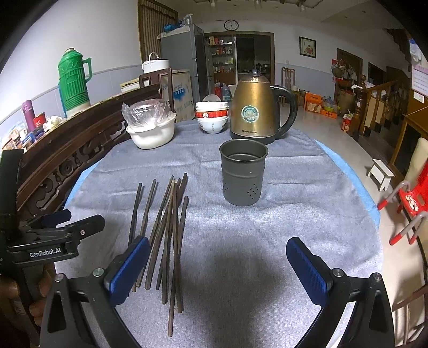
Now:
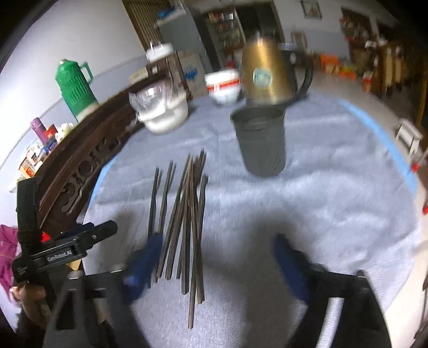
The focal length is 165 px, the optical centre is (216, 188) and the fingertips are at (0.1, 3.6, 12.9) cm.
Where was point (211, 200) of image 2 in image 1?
[191, 221]
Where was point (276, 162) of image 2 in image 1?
[254, 193]
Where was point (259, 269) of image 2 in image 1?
[234, 285]
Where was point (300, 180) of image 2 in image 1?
[272, 211]
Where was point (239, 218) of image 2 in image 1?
[216, 240]
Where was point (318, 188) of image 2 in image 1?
[288, 218]
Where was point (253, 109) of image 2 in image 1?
[239, 144]
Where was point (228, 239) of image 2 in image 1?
[206, 257]
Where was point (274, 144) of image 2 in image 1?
[254, 178]
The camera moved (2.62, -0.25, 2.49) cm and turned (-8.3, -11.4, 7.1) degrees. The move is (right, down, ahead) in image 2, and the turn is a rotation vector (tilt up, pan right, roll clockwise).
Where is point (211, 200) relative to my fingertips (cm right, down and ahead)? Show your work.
Match in image 1: (191, 221)
Lens distortion: small
Without the rotation = (191, 221) rotated by (8.3, 11.4, -7.1) degrees = (227, 197)
Shift in x = 227 - 211 = 16 px
Pixels from centre = 227 - 216 = 11 px
Depth = (focal length * move right - pixels from centre * move ahead) / shift = (165 * 2.62 - 11 * 2.49) / 16 = (432.3 - 27.39) / 16 = 404.91 / 16 = 25.3 cm
Right of the camera = (x - centre x) * depth / focal length = (211 - 216) * 25.3 / 165 = -0.8 cm
Down from the camera = (y - centre y) * depth / focal length = (200 - 188) * 25.3 / 165 = 1.8 cm
Offset = (right, down, depth) - fingertips = (-0.8, 1.8, 25.3) - (0.1, 3.6, 12.9) = (-0.9, -1.8, 12.4) cm
Is that point where the fingertips would close? no
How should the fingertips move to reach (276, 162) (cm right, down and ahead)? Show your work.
Match in image 1: (254, 193)
Lens distortion: too large to triangulate
Estimated depth: about 23.7 cm
Right of the camera: about 9.2 cm
Down from the camera: about -4.1 cm
Offset = (right, down, depth) - fingertips = (9.2, -4.1, 23.7) - (0.1, 3.6, 12.9) = (9.1, -7.7, 10.8) cm
Is that point where the fingertips would close? no
